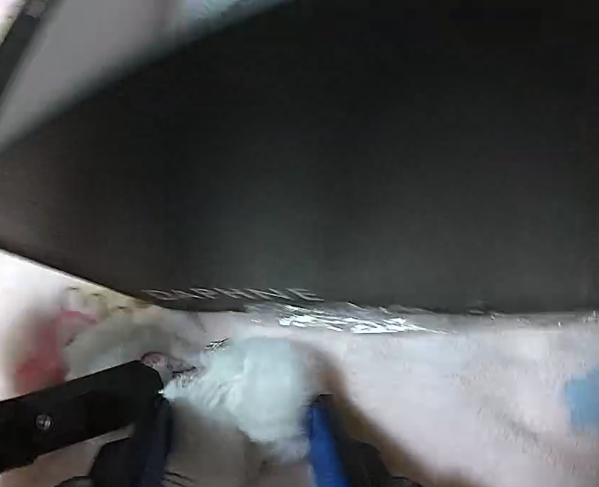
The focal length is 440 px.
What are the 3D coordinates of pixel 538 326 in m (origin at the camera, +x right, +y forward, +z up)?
(0.062, 0.100, -0.019)

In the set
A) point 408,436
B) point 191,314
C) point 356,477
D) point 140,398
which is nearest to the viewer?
point 356,477

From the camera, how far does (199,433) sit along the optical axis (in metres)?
0.109

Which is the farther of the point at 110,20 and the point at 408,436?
the point at 110,20

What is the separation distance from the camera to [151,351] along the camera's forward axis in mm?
157

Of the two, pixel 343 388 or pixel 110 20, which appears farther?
pixel 110 20

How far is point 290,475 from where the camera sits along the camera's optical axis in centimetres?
11.3

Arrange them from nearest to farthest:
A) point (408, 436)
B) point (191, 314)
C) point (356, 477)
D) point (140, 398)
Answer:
point (356, 477) < point (408, 436) < point (140, 398) < point (191, 314)

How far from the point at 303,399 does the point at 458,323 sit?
4.7 cm

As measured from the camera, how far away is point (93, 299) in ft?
0.567

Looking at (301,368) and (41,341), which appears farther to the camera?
(41,341)

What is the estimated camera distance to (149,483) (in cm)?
7.8

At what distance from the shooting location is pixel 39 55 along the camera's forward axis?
0.457 ft

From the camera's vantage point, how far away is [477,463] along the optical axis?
9.0cm

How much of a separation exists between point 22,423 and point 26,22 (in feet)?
0.486

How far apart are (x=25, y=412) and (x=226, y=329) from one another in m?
0.074

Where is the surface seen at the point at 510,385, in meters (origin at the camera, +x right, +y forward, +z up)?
(0.054, 0.097, -0.034)

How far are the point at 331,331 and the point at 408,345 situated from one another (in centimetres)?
2.4

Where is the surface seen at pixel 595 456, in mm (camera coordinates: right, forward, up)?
(71, 76, -45)

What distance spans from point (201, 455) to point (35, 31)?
16.6cm

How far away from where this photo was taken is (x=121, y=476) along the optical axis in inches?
2.90

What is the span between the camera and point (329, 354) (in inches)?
4.96
